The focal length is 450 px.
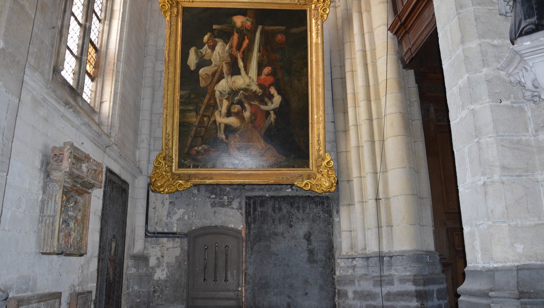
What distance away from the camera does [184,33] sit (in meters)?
7.96

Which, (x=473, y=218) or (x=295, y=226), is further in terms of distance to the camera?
(x=295, y=226)

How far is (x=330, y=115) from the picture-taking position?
8575mm

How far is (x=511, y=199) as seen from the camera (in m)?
3.02

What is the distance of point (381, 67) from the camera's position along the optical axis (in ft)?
22.5

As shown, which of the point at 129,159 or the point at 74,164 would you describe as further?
the point at 129,159

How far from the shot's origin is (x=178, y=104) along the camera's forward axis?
783 centimetres

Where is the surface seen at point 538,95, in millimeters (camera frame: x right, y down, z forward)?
(1811, -398, 3019)

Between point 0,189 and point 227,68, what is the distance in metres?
5.06

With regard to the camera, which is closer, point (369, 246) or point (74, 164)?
point (74, 164)

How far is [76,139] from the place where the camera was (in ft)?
17.1

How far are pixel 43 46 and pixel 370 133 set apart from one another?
468cm

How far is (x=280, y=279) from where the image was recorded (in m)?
7.80

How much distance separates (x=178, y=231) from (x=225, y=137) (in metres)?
1.86

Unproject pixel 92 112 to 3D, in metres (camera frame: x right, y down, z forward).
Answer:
(-2.51, -0.58, 6.26)

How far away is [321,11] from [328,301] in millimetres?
5126

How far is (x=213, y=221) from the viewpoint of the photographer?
798cm

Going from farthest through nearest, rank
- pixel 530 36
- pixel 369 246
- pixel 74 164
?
pixel 369 246 → pixel 74 164 → pixel 530 36

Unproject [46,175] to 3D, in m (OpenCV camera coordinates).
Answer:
(-2.21, 0.21, 4.38)

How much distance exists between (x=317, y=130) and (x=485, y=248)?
16.5ft

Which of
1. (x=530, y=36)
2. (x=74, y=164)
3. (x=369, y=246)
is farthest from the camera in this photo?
(x=369, y=246)

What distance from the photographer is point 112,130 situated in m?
6.72

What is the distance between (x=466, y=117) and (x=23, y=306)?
12.8 ft
